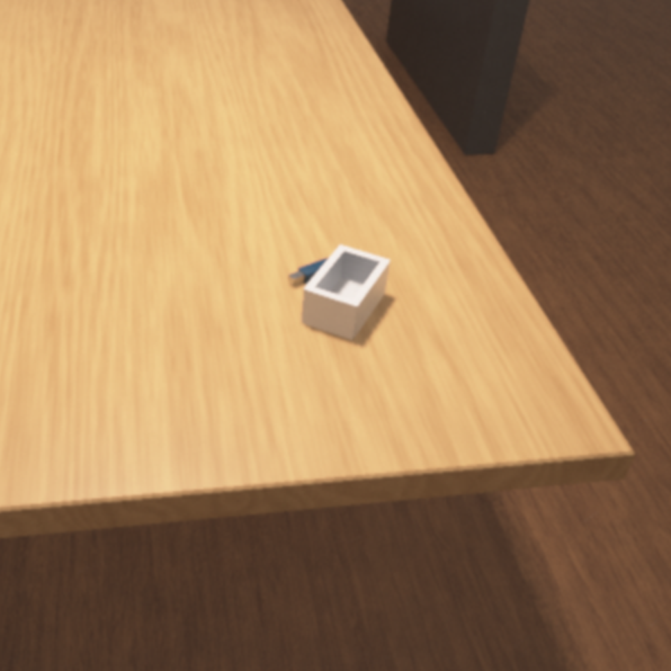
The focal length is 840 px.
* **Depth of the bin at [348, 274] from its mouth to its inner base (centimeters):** 2.8
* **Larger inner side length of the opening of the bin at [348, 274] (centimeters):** 6.1
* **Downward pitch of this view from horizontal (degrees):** 39
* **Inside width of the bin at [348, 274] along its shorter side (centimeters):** 3.3
